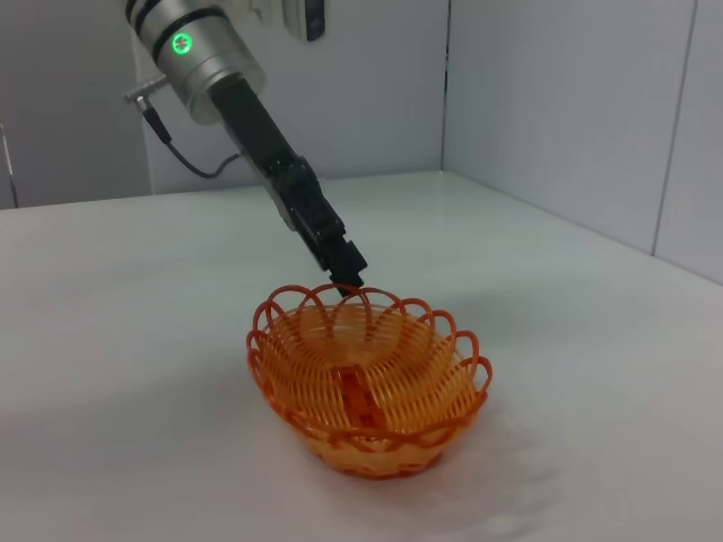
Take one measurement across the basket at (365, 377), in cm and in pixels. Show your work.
Real span ≈ 12.3 cm
Opposite edges: (249, 354), (477, 409)
Apparent span = √((477 - 249)² + (409 - 354)²) = 235 px
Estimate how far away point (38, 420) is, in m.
0.38
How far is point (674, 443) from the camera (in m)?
0.37
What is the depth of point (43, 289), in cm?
55.3
